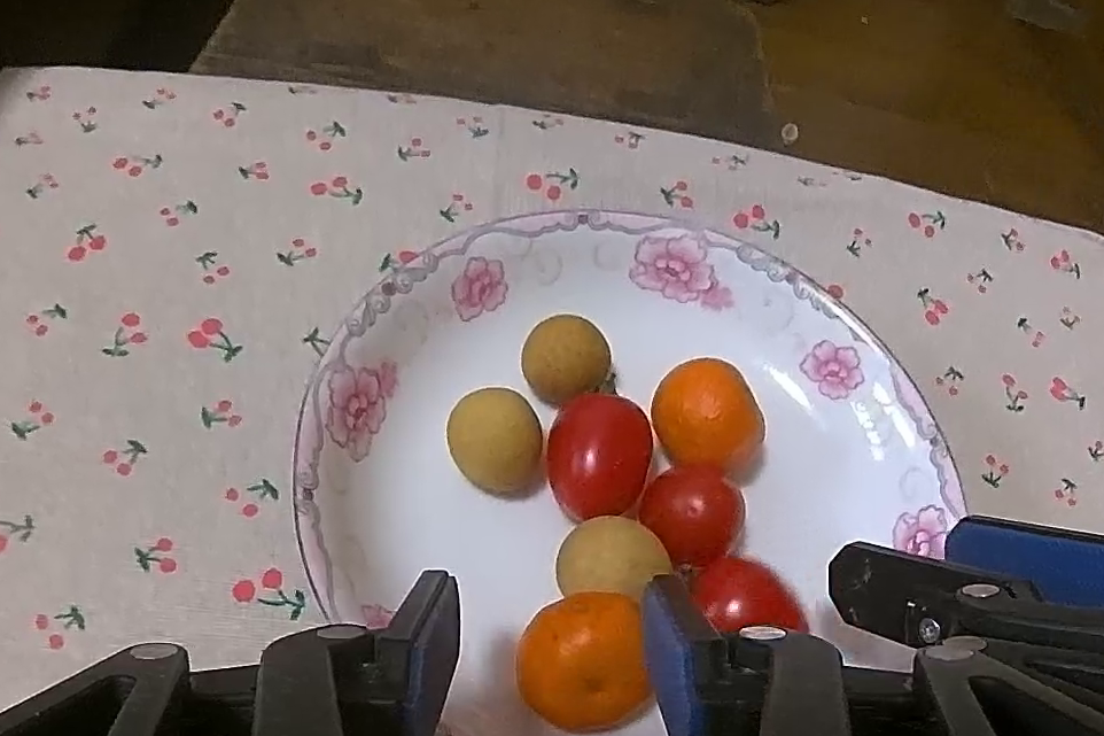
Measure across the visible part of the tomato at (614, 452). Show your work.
Physical size: about 3.0 cm
Edges: (545, 465), (654, 445)
Apparent size = sqrt((654 - 545)^2 + (465 - 445)^2) = 111 px
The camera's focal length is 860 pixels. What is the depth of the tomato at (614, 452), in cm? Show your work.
Depth = focal length * physical size / apparent size = 860 * 3.0 / 111 = 23.2 cm
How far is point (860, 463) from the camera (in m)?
0.261
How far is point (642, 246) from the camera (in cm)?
27.9
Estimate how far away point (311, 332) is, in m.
0.272
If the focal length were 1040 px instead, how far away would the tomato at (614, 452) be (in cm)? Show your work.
Depth = focal length * physical size / apparent size = 1040 * 3.0 / 111 = 28.1 cm
